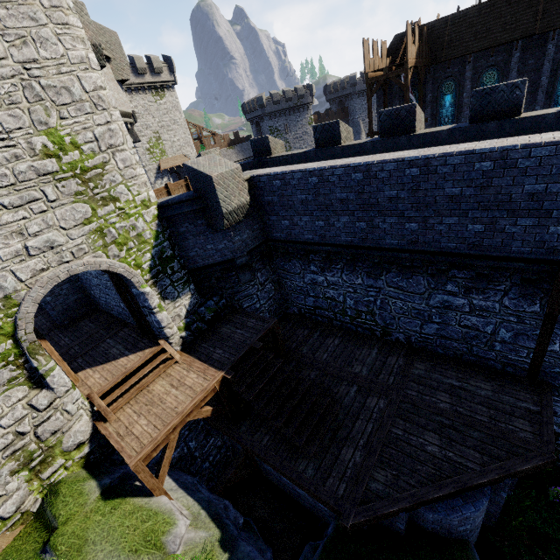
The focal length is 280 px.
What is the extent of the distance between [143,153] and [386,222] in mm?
41437

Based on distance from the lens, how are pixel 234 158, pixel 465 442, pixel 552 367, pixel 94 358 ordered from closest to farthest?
pixel 465 442, pixel 552 367, pixel 94 358, pixel 234 158

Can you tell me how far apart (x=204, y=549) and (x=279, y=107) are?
2330 inches

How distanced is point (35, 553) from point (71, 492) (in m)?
1.15

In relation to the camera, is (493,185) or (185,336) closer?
(493,185)

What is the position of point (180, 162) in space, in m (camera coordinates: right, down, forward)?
(-15.31, -18.14, 43.16)

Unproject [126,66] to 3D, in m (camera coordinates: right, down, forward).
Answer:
(-7.27, -10.12, 13.25)

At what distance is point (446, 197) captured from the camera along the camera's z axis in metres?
7.11

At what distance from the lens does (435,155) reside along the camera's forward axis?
22.3 feet

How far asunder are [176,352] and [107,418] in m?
2.68

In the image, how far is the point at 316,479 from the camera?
25.0 ft

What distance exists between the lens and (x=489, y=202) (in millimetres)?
6637

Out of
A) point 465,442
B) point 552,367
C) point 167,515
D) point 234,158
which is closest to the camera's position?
point 167,515

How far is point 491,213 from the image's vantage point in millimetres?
6730

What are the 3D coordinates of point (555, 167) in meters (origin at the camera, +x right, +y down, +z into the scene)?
(5.60, -2.29, 5.70)

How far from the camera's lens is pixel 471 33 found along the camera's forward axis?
74.7 feet

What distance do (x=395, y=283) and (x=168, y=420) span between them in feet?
27.4

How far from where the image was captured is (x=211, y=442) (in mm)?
11219

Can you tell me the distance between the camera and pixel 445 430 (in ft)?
26.1

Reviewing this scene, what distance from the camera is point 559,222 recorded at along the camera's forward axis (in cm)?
609

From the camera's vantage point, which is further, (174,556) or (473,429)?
(473,429)

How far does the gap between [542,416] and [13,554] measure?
13.5 m
